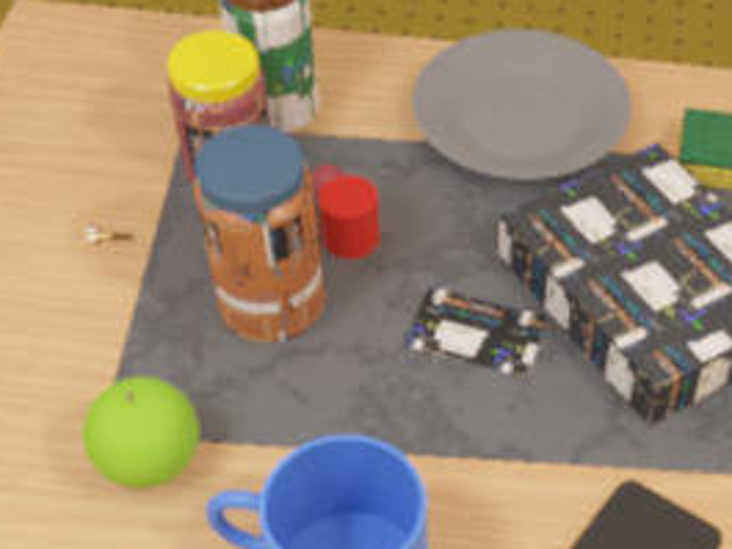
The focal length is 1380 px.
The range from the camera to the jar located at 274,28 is 39 in.
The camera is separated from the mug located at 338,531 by 33 in.
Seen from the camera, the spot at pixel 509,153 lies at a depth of 41 in.
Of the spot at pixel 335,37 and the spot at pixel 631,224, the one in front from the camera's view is the spot at pixel 631,224.
